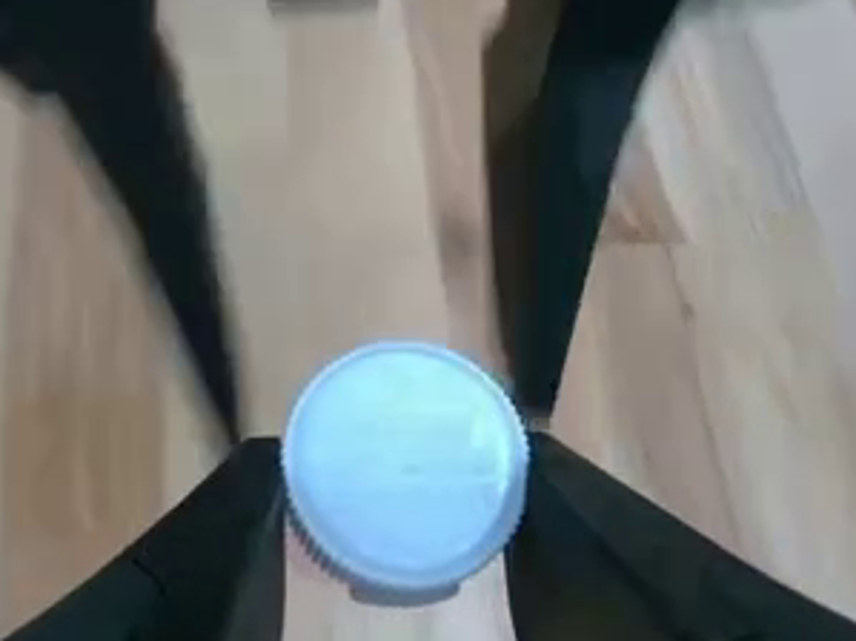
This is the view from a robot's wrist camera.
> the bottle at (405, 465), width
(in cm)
2.5cm
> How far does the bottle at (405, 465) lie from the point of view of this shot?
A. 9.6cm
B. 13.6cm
A
